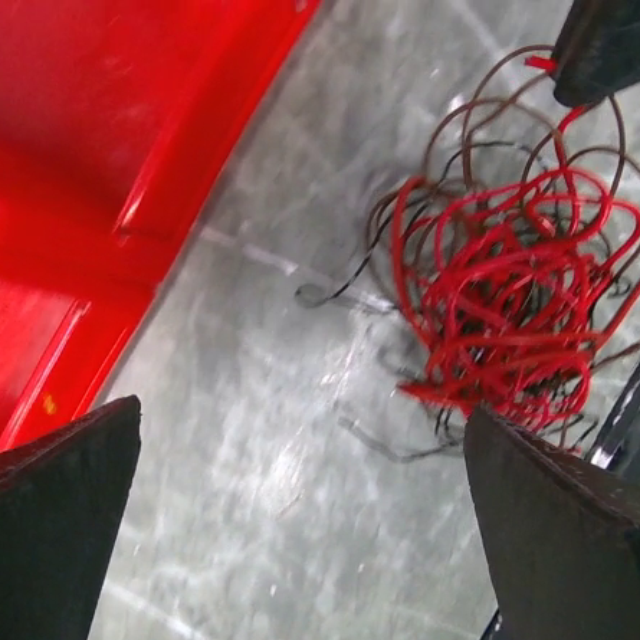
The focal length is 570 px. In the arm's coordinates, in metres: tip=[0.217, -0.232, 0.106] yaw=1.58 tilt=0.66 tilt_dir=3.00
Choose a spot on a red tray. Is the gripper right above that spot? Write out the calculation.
Red tray: at (52, 137)
Where the gripper would land: (285, 339)
Error right in the picture ≈ -0.087 m
Error up in the picture ≈ 0.080 m
Picture right, in the arm's axes = (cos(yaw), sin(yaw)) = (cos(1.58), sin(1.58)) = (-0.009, 1.000)
Picture up, in the arm's axes = (-sin(yaw), cos(yaw)) = (-1.000, -0.009)
Move = error right * picture right + error up * picture up = -0.087 * (-0.009, 1.000) + 0.080 * (-1.000, -0.009) = (-0.079, -0.088) m
New position = tip + move = (0.217, -0.232) + (-0.079, -0.088) = (0.138, -0.320) m
Distance to move = sqrt((-0.079)^2 + (-0.088)^2) = 0.118 m
Lined up (within 0.02 m)? 0.118 >= 0.02, so no
